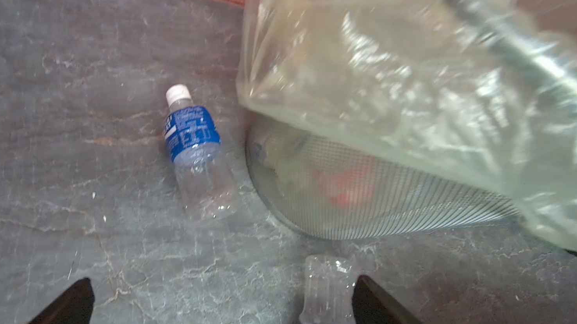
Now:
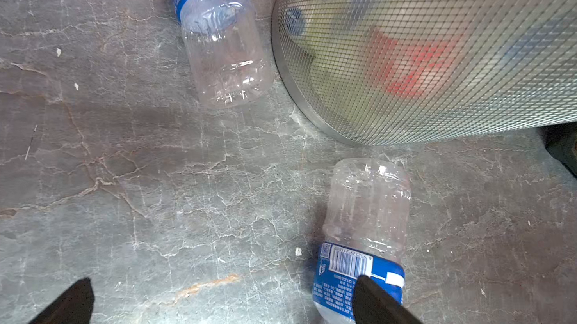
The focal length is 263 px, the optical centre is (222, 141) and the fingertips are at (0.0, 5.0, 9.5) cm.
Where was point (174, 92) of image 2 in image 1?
[173, 213]
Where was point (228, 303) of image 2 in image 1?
out of view
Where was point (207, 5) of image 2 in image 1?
[189, 158]
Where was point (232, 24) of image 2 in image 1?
[209, 166]
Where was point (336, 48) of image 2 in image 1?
[289, 169]
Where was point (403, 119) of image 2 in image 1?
[344, 222]
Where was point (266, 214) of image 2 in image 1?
[251, 308]
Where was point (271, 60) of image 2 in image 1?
[246, 178]
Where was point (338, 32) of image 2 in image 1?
[287, 160]
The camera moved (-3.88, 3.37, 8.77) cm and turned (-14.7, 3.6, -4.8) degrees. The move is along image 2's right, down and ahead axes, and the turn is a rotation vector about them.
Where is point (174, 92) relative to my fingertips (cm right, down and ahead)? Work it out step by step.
Match in image 1: (173, 213)
Lens distortion: small, but non-square pixels can throw off triangulation
Estimated depth ≈ 23.1 cm
Right of the camera ≈ -4.2 cm
Down from the camera ≈ -4.0 cm
Offset = (right, down, depth) − fingertips = (-4.2, -4.0, 23.1) − (0.0, 5.0, 9.5) = (-4.2, -9.0, 13.6) cm
Between the fingers? no
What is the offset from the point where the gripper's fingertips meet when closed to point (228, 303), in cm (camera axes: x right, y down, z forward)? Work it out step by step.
Match in image 1: out of view, so can't triangulate
Estimated depth ≈ 21.5 cm
Right of the camera ≈ 0.5 cm
Down from the camera ≈ 12.4 cm
Offset = (right, down, depth) − fingertips = (0.5, 12.4, 21.5) − (0.0, 5.0, 9.5) = (0.5, 7.4, 12.0) cm
Between the fingers? no
